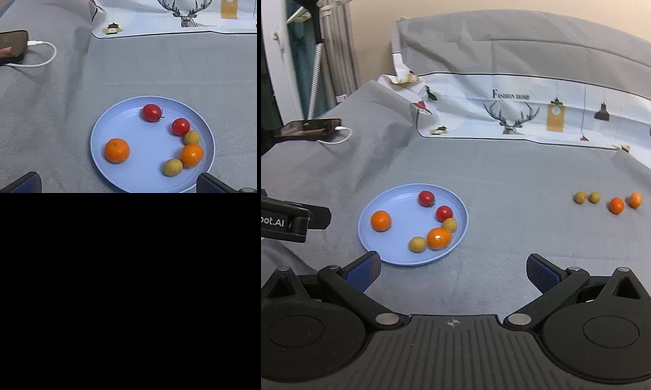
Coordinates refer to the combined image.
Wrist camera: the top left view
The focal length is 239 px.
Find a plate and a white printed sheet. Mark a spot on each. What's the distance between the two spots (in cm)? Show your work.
Plate: pixel (117, 182), depth ≈ 34.6 cm
White printed sheet: pixel (191, 2), depth ≈ 68.0 cm
Difference in the image plane ≈ 52.0 cm
Depth difference = 68.0 - 34.6 = 33.4 cm
Distance = √(difference in the image plane² + depth difference²) = √(52.0² + 33.4²) = 61.8 cm
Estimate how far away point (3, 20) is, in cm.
38.1
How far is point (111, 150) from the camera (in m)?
0.361
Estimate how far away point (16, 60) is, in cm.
31.3
